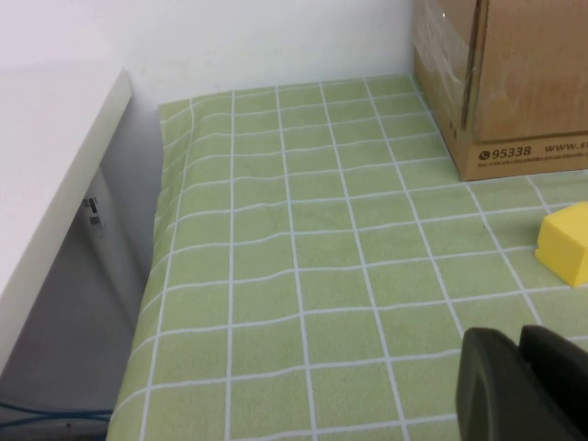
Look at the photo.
what is distance of pixel 86,251 to the camera
(a) 116.8 in
(b) 14.7 in
(c) 58.5 in
(d) 29.3 in
(d) 29.3 in
For pixel 188,226 and pixel 78,26, which is farther from the camera?
(a) pixel 188,226
(b) pixel 78,26
(b) pixel 78,26
What's the z-distance of pixel 320,316 from the camera?
(a) 14.4 in
(b) 5.3 in
(c) 3.2 in
(d) 8.8 in
(a) 14.4 in
How far away does the white shelf at 46,164 sit from the point where this was shot?
(a) 9.4 in
(b) 19.0 in
(c) 6.6 in
(d) 13.4 in
(b) 19.0 in
Length of the straight line joining pixel 457,311 and the white shelf at 46,164?
(a) 6.9 in
(b) 14.1 in
(c) 59.1 in
(d) 28.8 in
(b) 14.1 in
Distance of pixel 242,411 from the lens?
(a) 12.6 in
(b) 7.5 in
(a) 12.6 in
How far does the camera sit from pixel 153,357?
(a) 22.7 in
(b) 14.0 in
(b) 14.0 in
